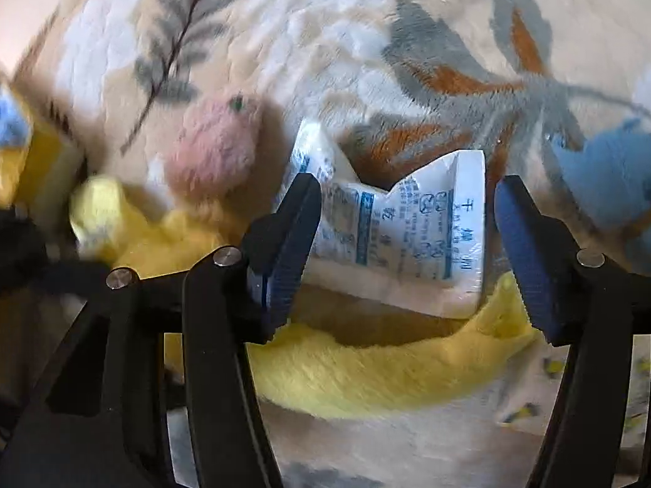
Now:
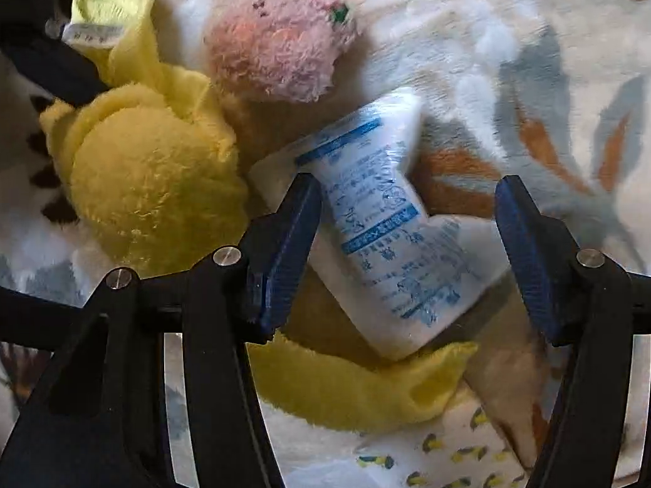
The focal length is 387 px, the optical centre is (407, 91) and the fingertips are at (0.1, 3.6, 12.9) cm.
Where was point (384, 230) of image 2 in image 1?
[366, 225]
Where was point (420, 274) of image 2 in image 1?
[421, 236]
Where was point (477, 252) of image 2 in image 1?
[447, 188]
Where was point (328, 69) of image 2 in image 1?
[245, 141]
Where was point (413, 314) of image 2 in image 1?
[451, 270]
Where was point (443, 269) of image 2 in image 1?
[434, 218]
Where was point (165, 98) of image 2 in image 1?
[163, 243]
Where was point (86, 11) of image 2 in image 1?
[86, 227]
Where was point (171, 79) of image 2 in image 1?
[162, 229]
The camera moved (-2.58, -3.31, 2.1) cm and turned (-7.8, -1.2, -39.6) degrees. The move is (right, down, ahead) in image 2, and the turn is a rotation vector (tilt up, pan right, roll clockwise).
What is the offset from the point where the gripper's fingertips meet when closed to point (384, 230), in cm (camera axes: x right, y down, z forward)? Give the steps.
Match in image 1: (366, 225)
Lens distortion: small
Corrected for the turn = (366, 225) rotated by (7.8, 1.2, 39.6) degrees = (318, 120)
Shift in y = 120 - 230 = -110 px
Pixels from centre = 120 - 91 = 29 px
Depth = (focal length * move down - pixels from centre * move ahead) / shift = (387 * (-3.31) - 29 * 2.1) / (-110) = (-1280.97 - 60.9) / (-110) = -1341.87 / (-110) = 12.2 cm
Right of the camera ≈ -0.8 cm
Down from the camera ≈ 4.6 cm
From the fingertips = (right, down, depth) - fingertips = (-0.8, 4.6, 12.2) - (0.1, 3.6, 12.9) = (-0.9, 1.0, -0.7) cm
Between the fingers? yes
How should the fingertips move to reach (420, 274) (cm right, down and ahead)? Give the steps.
Match in image 1: (421, 236)
Lens distortion: too large to triangulate
Depth by eye ≈ 11.7 cm
Right of the camera ≈ 0.4 cm
Down from the camera ≈ 6.0 cm
From the fingertips = (right, down, depth) - fingertips = (0.4, 6.0, 11.7) - (0.1, 3.6, 12.9) = (0.3, 2.4, -1.2) cm
Between the fingers? no
